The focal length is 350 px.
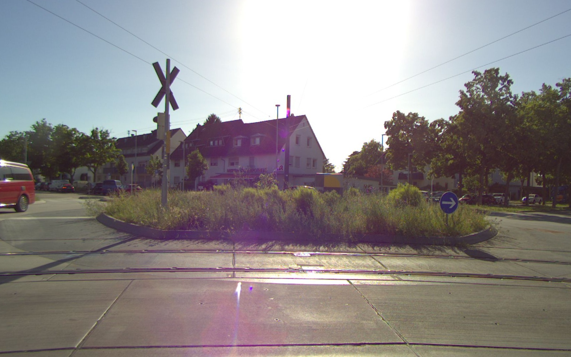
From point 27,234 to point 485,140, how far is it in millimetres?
38197

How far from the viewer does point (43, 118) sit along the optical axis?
7266 cm

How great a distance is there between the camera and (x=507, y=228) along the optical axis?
11315 mm

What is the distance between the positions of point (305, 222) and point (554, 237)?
7.10 meters

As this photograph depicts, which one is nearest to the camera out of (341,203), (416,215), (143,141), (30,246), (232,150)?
(30,246)

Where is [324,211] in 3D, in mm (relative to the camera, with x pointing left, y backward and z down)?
(-1023, -9322, 863)

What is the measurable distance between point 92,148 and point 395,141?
48095 mm

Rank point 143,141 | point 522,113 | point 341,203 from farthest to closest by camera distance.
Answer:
1. point 143,141
2. point 522,113
3. point 341,203

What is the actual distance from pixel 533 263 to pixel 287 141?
3112cm

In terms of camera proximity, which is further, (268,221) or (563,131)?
(563,131)

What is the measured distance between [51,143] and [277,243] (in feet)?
226

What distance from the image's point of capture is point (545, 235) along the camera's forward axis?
33.4 ft

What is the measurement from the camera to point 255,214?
9357mm

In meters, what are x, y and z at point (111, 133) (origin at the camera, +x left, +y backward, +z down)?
(30.45, -59.47, -7.51)

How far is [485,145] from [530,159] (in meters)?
12.4

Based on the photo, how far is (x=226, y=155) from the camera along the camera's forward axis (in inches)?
1973

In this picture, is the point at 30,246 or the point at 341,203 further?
the point at 341,203

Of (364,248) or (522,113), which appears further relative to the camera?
(522,113)

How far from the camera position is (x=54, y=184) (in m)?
58.1

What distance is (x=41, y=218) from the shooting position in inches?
387

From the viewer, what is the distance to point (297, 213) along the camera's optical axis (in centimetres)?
948

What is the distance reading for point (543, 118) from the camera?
38.9 metres

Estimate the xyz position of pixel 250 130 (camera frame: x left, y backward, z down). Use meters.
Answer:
(5.10, -50.73, -6.74)
